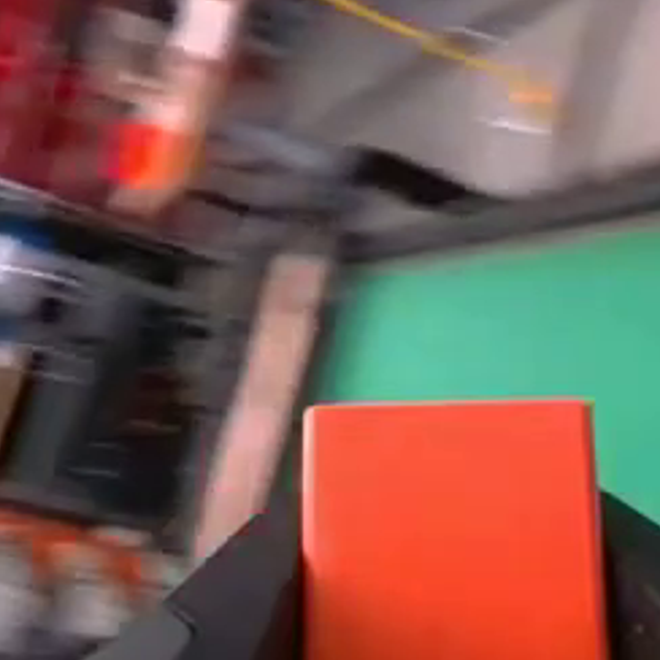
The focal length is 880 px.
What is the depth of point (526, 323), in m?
0.440
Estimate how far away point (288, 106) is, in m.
4.153
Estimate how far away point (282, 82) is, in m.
4.377
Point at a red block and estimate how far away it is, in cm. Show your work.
Pixel: (450, 558)
Edge pixels: (301, 557), (601, 557)
Size in the image = 601 - 301 = 300 px
True size ≈ 2.9 cm
Distance from the camera = focal length · true size / size in the image = 880 · 2.9 / 300 = 8.5 cm
